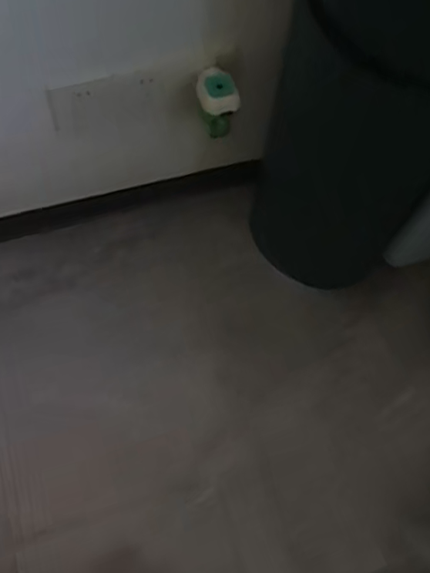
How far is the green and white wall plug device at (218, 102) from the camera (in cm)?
78.5
